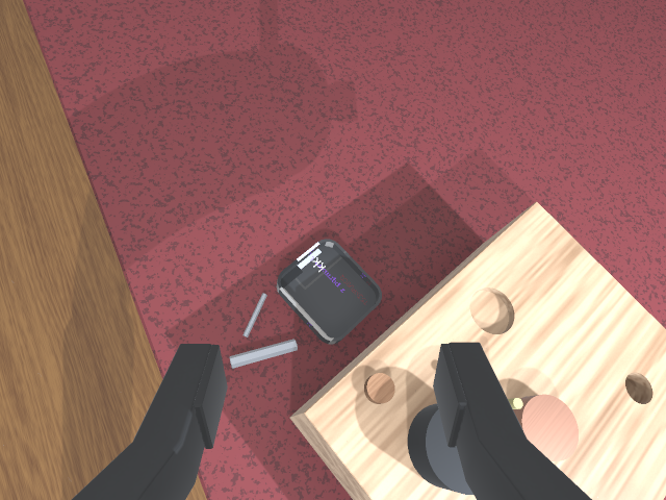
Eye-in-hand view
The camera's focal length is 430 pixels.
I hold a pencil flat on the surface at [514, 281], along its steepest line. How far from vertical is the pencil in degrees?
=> 90
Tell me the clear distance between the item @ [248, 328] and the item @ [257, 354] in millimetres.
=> 10
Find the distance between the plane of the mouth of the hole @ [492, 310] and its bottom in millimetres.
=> 6
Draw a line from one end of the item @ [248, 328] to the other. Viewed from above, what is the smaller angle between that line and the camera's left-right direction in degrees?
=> 69
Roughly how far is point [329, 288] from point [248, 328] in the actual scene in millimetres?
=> 68
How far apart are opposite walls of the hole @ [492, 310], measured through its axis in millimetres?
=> 30
